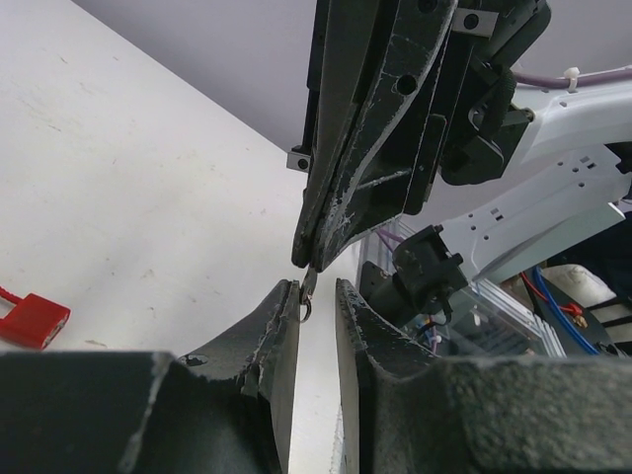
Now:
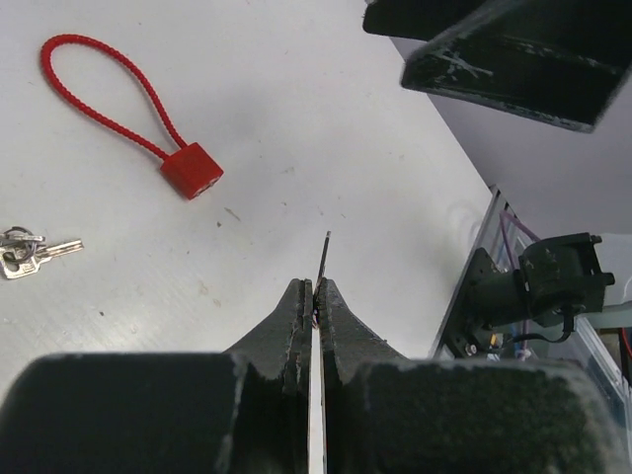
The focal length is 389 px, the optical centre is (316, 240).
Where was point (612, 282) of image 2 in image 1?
[461, 261]
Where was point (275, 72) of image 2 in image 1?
[106, 185]
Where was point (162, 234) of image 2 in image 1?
hidden
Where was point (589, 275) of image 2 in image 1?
[444, 259]
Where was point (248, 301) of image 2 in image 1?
hidden
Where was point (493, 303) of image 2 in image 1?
[387, 311]
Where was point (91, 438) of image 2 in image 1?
on the gripper
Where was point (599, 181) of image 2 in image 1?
hidden
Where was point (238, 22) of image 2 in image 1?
[52, 152]
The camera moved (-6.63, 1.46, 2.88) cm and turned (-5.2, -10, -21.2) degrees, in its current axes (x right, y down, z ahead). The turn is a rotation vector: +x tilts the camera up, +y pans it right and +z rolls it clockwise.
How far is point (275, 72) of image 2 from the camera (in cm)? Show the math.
Match in image 1: (106, 185)
Lens distortion: small
Without the rotation = (106, 185) rotated by (5.2, 10, 21.2) degrees = (219, 97)
Disparity in x = 219 - 275 = -56 px
Pixels from centre = 219 - 316 = -97 px
Depth = (focal length * move right - pixels from centre * move ahead) / disparity = (389 * (-6.63) - (-97) * 2.88) / (-56) = (-2579.07 - (-279.36)) / (-56) = -2299.71 / (-56) = 41.1 cm
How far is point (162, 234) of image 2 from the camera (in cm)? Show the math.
Match in image 1: hidden, so can't triangulate
Depth by eye ~ 26.0 cm
